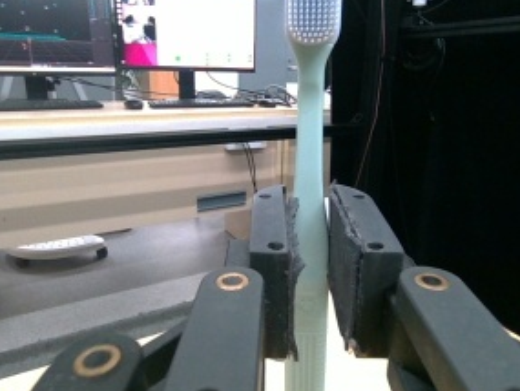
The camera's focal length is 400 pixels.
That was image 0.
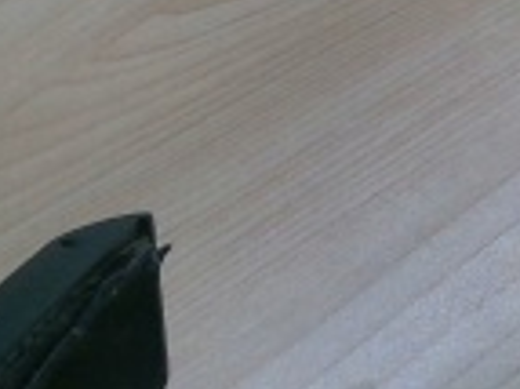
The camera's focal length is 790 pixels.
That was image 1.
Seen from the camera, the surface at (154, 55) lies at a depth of 0.2m.
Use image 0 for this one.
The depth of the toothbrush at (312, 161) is 0.1m.
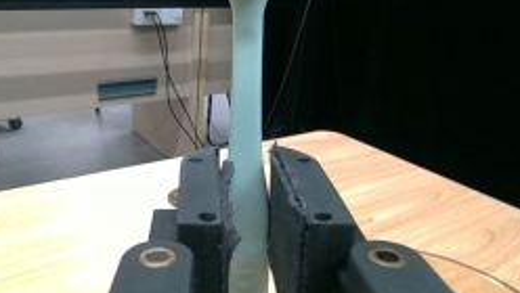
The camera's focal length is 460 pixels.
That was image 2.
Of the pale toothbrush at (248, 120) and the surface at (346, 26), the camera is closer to the pale toothbrush at (248, 120).
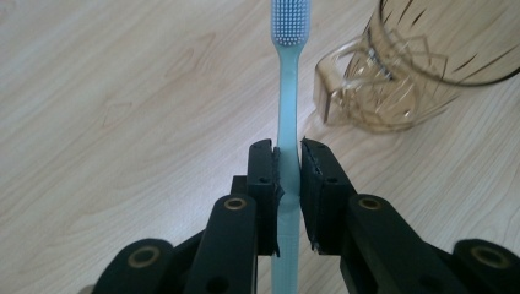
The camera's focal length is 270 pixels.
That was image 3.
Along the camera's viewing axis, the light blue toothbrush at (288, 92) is 0.1m out.
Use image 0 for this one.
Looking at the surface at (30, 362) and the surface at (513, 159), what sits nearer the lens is the surface at (513, 159).
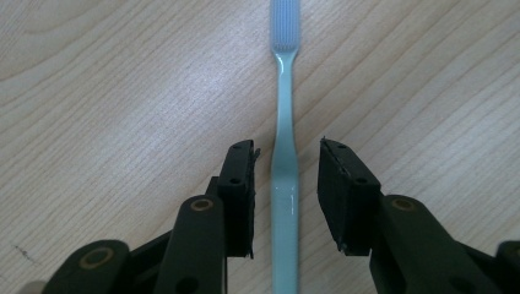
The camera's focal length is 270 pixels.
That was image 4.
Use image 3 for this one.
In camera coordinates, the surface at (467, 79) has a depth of 0.2m.
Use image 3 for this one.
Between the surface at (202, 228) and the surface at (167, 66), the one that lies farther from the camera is the surface at (167, 66).
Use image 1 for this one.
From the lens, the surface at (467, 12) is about 0.2m away.
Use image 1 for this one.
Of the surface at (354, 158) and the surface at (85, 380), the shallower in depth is the surface at (85, 380).
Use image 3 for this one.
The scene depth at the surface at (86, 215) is 0.2m.
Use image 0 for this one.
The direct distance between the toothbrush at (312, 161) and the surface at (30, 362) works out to 1.6m.
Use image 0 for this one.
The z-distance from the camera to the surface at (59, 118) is 1.3m.
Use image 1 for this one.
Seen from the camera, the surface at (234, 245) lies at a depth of 0.2m.
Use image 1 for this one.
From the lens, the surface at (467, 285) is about 0.2m away.
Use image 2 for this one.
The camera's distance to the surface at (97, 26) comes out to 1.4m.
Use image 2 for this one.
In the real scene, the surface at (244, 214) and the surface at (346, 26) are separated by 1.5m, point to point.
